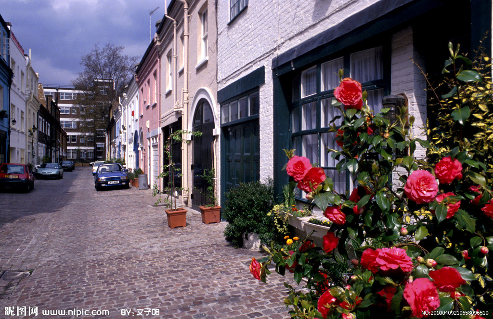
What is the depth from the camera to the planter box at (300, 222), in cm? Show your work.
Edges: (288, 215), (309, 217)
Real size across the view ≈ 31.8 cm
Apparent size = sqrt((309 - 288)^2 + (217 - 215)^2) = 21 px
Focal length ≈ 360 px
Depth = focal length * real size / apparent size = 360 * 31.8 / 21 = 545.1 cm
